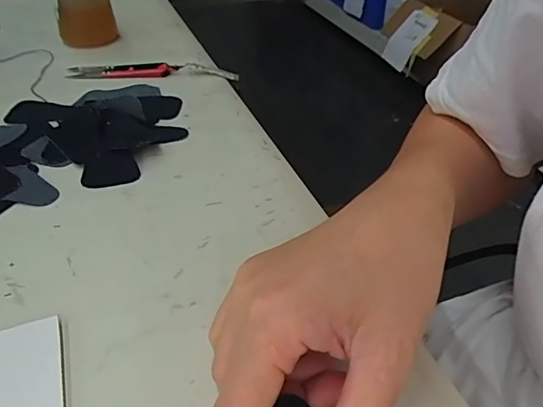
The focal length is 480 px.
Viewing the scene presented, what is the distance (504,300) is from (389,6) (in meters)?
2.467

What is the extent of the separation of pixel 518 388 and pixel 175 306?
20.1cm

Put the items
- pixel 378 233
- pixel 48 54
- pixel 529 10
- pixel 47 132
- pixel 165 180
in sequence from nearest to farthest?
1. pixel 378 233
2. pixel 529 10
3. pixel 165 180
4. pixel 47 132
5. pixel 48 54

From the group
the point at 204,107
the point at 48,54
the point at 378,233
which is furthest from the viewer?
the point at 48,54

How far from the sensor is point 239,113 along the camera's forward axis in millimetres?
419

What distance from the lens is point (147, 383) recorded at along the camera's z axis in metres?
0.223

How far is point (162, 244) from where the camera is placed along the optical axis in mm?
294

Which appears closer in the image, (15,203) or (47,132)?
(15,203)

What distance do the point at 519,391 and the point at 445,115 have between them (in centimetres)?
17.4

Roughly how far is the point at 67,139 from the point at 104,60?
164 millimetres

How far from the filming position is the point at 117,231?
0.298 m

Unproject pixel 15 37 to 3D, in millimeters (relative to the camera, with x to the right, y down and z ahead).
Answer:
(-312, -203, 558)

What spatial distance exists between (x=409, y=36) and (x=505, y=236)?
5.306ft

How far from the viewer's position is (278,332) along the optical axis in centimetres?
17.4

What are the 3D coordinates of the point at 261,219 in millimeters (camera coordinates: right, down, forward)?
(-7, 11, 318)

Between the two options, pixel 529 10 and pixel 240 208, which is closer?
pixel 529 10

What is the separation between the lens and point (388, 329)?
0.185 m

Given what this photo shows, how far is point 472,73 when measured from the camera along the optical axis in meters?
0.291

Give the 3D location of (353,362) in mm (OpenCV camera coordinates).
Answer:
(31, 61, 186)

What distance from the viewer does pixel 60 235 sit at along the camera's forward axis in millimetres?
296

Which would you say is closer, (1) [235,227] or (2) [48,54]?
(1) [235,227]

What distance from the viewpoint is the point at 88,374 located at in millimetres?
225
